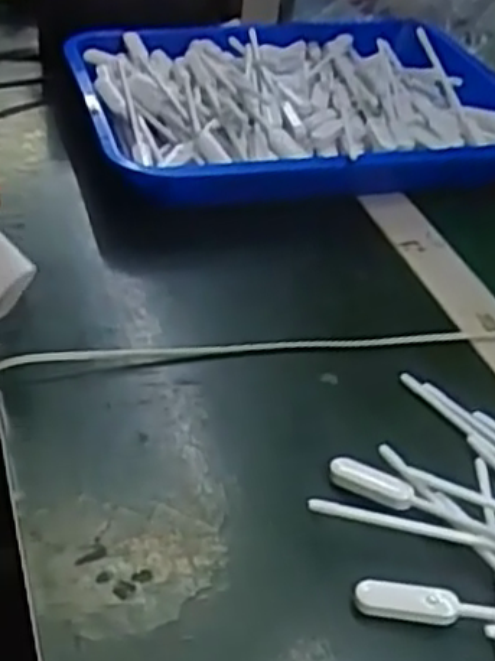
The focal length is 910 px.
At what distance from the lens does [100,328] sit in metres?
0.557

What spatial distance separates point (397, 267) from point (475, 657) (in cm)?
29.4

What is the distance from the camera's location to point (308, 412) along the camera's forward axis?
1.715 ft

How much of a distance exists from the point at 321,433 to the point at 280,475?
0.142ft

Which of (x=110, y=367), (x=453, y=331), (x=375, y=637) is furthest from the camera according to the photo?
(x=453, y=331)

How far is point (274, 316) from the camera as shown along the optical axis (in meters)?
0.578

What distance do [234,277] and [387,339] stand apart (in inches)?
4.47

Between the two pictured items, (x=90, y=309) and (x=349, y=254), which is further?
(x=349, y=254)

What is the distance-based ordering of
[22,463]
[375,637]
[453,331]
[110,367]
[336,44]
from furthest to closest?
1. [336,44]
2. [453,331]
3. [110,367]
4. [22,463]
5. [375,637]

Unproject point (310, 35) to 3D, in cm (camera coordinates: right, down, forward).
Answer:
(5.9, -28.3, 88.6)

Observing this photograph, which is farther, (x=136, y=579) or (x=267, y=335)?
(x=267, y=335)

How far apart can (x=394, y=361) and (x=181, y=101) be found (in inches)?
11.74

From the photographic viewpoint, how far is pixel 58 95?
81.1cm

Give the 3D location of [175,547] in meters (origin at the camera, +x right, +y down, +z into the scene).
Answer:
(-0.035, 0.104, 0.434)

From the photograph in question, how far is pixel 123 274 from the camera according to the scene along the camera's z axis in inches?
24.44

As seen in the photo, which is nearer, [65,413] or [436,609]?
[436,609]

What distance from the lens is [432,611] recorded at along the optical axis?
1.356 feet

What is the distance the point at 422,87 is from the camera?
0.820 meters

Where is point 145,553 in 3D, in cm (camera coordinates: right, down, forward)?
(-4.9, 10.6, 42.8)

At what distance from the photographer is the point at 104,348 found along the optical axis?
53.6 cm

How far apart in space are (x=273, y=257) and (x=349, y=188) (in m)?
0.106

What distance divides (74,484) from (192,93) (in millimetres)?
393

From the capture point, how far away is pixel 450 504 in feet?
1.497
